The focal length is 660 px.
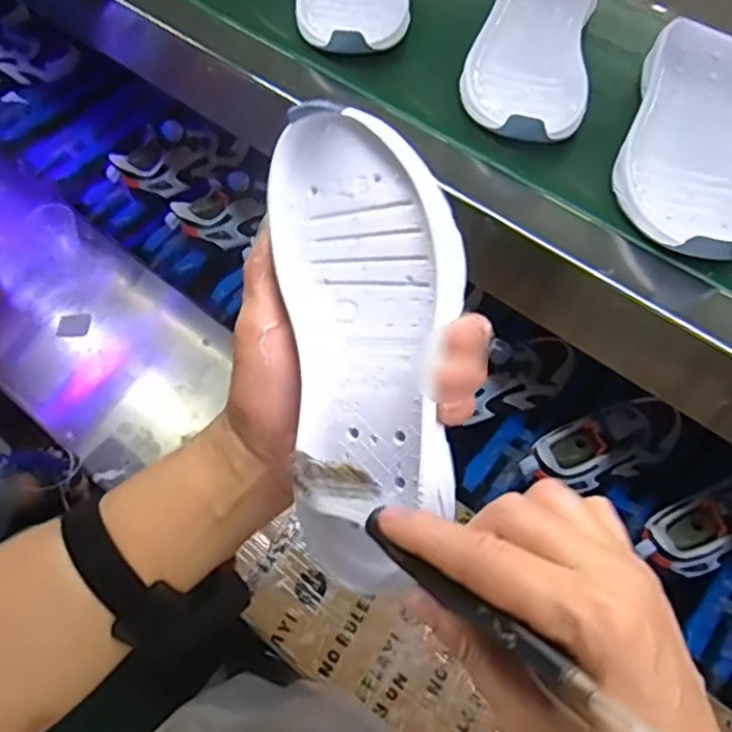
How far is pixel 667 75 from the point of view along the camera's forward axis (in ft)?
1.438

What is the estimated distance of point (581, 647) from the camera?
0.215 meters

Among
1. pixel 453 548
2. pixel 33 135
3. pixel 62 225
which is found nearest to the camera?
pixel 453 548

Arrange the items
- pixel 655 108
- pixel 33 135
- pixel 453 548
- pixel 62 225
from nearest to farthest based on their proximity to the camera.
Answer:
pixel 453 548 < pixel 655 108 < pixel 62 225 < pixel 33 135

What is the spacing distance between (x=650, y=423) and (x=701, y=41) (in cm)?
41.4

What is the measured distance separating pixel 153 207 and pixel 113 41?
8.83 inches

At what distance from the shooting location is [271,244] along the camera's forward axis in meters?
0.315

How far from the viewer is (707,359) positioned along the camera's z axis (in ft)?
2.333

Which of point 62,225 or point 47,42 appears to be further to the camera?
point 47,42

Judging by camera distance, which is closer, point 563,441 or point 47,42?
point 563,441

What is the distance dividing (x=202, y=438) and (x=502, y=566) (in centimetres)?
17.9

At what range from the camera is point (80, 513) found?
0.347m

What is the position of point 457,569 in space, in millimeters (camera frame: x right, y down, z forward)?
(33, 74, 242)

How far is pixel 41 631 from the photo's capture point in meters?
0.307

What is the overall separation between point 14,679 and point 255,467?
14.3 cm

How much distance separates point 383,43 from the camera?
0.466 metres

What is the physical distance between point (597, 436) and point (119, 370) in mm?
560

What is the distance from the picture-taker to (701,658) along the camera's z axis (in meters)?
0.665

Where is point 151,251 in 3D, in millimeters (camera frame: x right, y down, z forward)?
(-289, -154, 886)

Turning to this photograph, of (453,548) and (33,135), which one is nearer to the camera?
(453,548)

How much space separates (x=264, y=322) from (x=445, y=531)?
135 millimetres

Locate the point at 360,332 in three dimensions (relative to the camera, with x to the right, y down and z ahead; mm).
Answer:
(-2, -16, 313)

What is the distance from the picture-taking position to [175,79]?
87.7 cm
